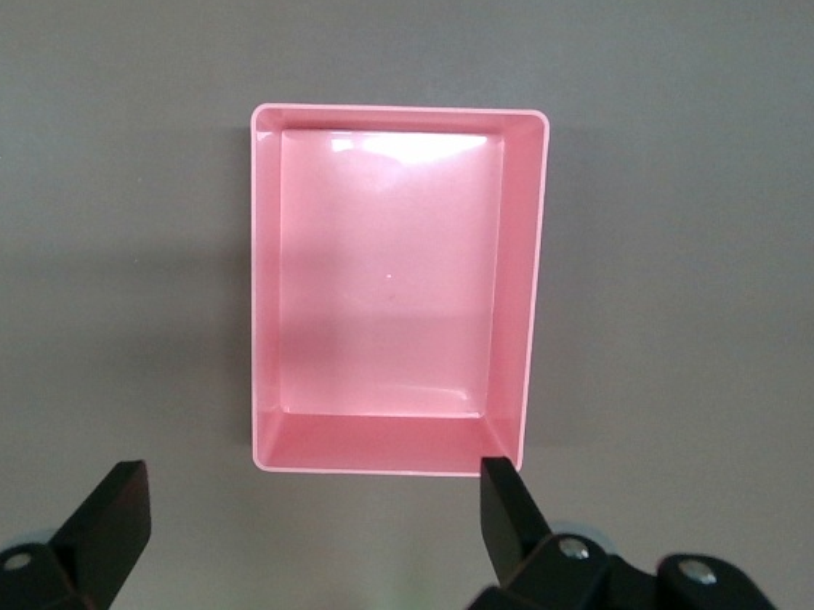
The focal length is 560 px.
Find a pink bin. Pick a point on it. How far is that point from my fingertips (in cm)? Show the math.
Where the fingertips would meet: at (315, 468), depth ≈ 16.4 cm
Pink bin: at (399, 214), depth ≈ 56.1 cm
Forward = object depth − fingertip depth = 56.1 − 16.4 = 39.7 cm
Right of the fingertips ≈ 5.7 cm
Down from the fingertips ≈ -10.9 cm
Total distance = √(forward² + right² + down²) = √(39.7² + 5.7² + (-10.9)²) = 41.6 cm
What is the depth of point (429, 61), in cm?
53.6
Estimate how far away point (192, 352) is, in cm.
58.6
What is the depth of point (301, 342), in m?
0.59
